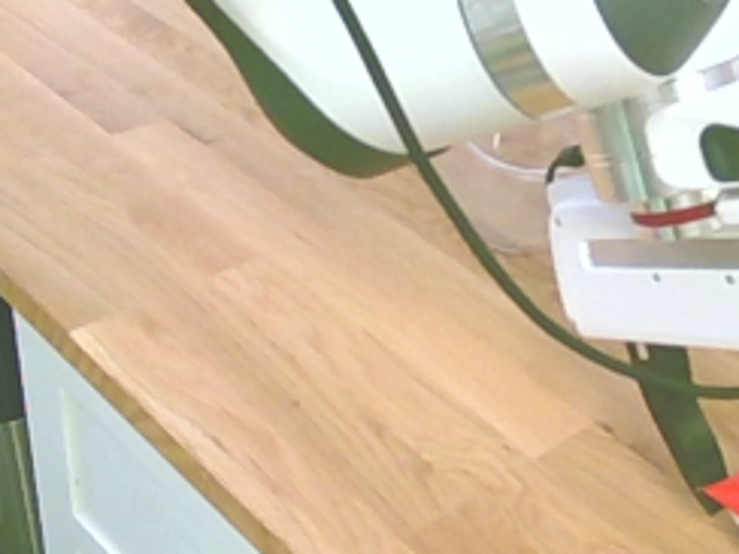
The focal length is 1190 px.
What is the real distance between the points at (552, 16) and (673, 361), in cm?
23.8
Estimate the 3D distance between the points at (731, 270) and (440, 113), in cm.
15.3
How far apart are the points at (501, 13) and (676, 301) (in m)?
0.194
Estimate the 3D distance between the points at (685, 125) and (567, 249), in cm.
13.4
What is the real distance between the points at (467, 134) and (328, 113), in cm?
5.2
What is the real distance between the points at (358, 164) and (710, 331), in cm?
17.6
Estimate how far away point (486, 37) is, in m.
0.394
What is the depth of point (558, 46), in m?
0.388
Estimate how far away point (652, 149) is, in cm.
47.4
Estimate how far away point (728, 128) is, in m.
0.447
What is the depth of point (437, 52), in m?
0.405
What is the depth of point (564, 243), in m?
0.585
